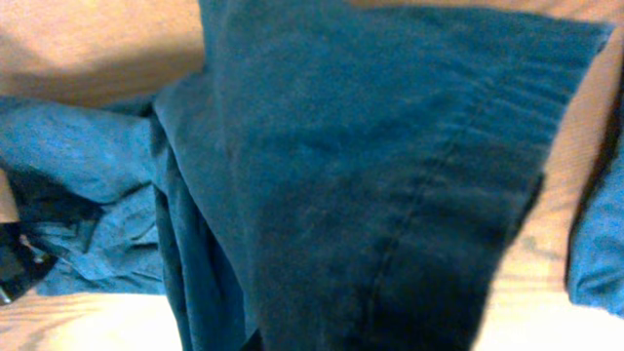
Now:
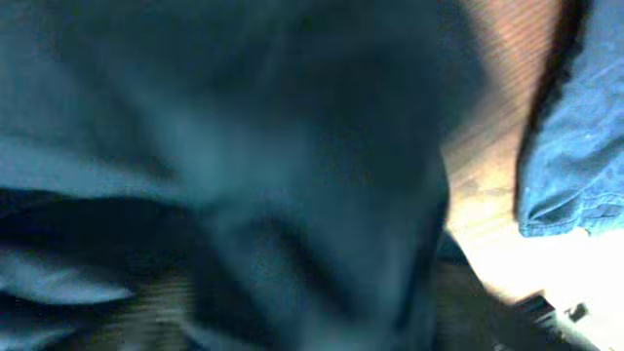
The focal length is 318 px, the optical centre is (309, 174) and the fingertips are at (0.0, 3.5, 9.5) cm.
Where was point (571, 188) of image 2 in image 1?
[615, 267]
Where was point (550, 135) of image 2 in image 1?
[598, 214]
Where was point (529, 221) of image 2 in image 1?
[578, 289]
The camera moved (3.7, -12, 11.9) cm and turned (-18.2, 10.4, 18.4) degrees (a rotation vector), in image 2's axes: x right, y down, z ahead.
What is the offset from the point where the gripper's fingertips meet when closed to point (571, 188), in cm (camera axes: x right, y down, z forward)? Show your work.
Same point in image 1: (615, 267)
Lens distortion: small
Corrected for the turn = (615, 267) rotated by (18.2, -10.4, -18.4) degrees = (518, 81)
Shift in y = 81 − 188 = -107 px
Pixels from centre = 81 − 174 = -93 px
Depth = (focal length × move down − pixels from centre × move ahead) / shift = (318 × (-12) − (-93) × 11.9) / (-107) = (-3816 − (-1106.7)) / (-107) = -2709.3 / (-107) = 25.3 cm
Right of the camera ≈ 21.2 cm
Down from the camera ≈ 1.2 cm
Offset = (right, down, depth) − fingertips = (21.2, 1.2, 25.3) − (0.0, 3.5, 9.5) = (21.2, -2.3, 15.8) cm
Between the fingers? no
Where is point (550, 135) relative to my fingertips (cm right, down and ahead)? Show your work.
Same point in image 1: (598, 214)
Lens distortion: small
Corrected for the turn = (598, 214) rotated by (18.2, -10.4, -18.4) degrees = (501, 37)
Shift in y = 37 − 135 = -98 px
Pixels from centre = 37 − 174 = -137 px
Depth = (focal length × move down − pixels from centre × move ahead) / shift = (318 × (-12) − (-137) × 11.9) / (-98) = (-3816 − (-1630.3)) / (-98) = -2185.7 / (-98) = 22.3 cm
Right of the camera ≈ 17.2 cm
Down from the camera ≈ -2.8 cm
Offset = (right, down, depth) − fingertips = (17.2, -2.8, 22.3) − (0.0, 3.5, 9.5) = (17.2, -6.3, 12.8) cm
Between the fingers? no
